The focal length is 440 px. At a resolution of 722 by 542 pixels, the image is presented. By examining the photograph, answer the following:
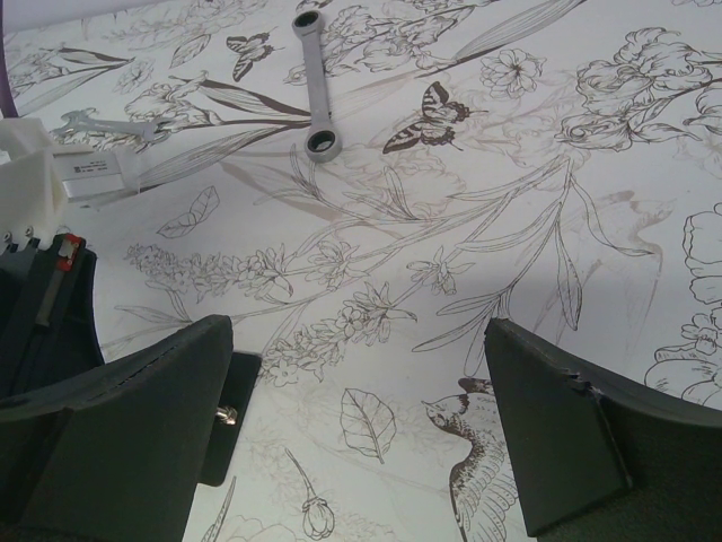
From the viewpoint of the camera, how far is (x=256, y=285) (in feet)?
1.132

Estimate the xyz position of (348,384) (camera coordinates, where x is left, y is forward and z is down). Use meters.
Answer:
(0.011, 0.286, 0.072)

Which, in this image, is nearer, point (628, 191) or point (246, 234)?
point (628, 191)

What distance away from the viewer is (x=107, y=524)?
80 millimetres

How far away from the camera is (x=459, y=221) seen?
323 millimetres

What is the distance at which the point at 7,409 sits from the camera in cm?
6.9

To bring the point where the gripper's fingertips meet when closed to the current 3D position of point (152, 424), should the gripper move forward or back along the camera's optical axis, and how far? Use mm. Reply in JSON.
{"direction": "back", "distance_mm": 55}

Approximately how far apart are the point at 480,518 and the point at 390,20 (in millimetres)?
462

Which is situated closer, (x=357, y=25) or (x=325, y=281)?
(x=325, y=281)

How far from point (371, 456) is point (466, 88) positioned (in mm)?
311

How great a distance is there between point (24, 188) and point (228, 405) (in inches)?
6.78

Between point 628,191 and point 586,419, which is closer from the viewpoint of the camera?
point 586,419

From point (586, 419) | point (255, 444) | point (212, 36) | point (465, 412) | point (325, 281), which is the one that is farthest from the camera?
point (212, 36)

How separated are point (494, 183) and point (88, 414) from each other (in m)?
0.309

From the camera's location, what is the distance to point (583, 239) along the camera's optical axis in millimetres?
291

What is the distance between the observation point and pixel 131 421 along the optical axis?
8.5cm

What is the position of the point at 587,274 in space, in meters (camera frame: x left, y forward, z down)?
(-0.141, 0.279, 0.001)

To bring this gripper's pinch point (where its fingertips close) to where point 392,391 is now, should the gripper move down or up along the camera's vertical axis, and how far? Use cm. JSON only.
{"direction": "down", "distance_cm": 5.5}

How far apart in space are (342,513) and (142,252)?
0.284 metres

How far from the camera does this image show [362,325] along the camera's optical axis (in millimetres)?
304

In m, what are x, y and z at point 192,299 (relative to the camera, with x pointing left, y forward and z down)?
(0.139, 0.356, 0.021)

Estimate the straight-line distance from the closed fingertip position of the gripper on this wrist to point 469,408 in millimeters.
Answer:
143

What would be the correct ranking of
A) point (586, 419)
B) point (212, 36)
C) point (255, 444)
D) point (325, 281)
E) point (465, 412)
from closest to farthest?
point (586, 419)
point (465, 412)
point (255, 444)
point (325, 281)
point (212, 36)

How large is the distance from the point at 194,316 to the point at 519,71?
1.117 feet

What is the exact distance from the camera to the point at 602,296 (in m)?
0.270

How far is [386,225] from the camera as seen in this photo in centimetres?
33.9

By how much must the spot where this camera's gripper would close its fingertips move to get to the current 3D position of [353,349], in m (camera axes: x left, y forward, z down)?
(0.002, 0.149, 0.033)
